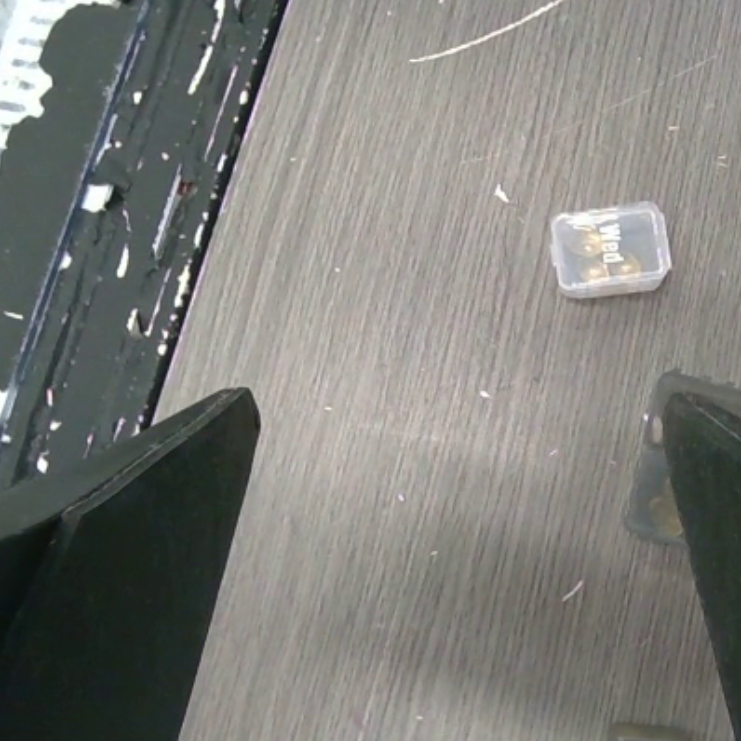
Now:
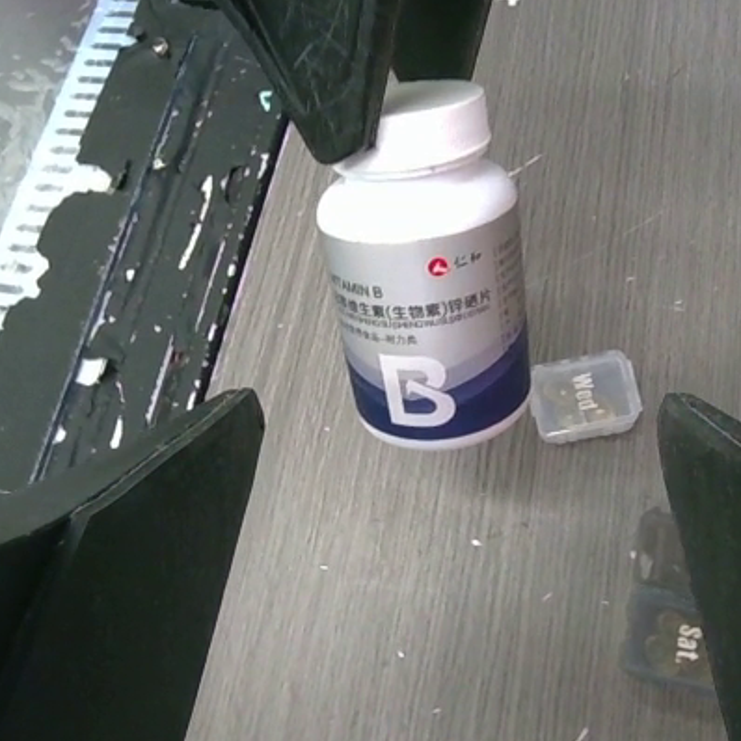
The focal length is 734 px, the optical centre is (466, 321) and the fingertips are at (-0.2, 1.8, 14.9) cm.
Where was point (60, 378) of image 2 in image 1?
[65, 203]
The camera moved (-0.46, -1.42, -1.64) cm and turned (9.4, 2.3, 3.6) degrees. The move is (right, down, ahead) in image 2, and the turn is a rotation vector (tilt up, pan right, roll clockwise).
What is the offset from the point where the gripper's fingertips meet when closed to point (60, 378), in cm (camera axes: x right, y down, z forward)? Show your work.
In image 1: (65, 203)
Lens distortion: small
Without the rotation = (65, 203) rotated by (-9.4, -2.3, -3.6) degrees = (27, 350)
Parallax in x = 27 - 60 = -33 px
Pixels from centre = 27 - 466 = -439 px
Depth = (focal length · move right - pixels from centre · move ahead) / parallax = (734 · (-0.46) - (-439) · (-1.64)) / (-33) = (-337.64 - 719.96) / (-33) = -1057.6 / (-33) = 32.0 cm
Right of the camera ≈ -17.9 cm
Down from the camera ≈ 2.5 cm
Offset = (right, down, depth) - fingertips = (-17.9, 2.5, 32.0) - (-0.2, 1.8, 14.9) = (-17.7, 0.7, 17.1) cm
Would closing now pinch that exact spot? no
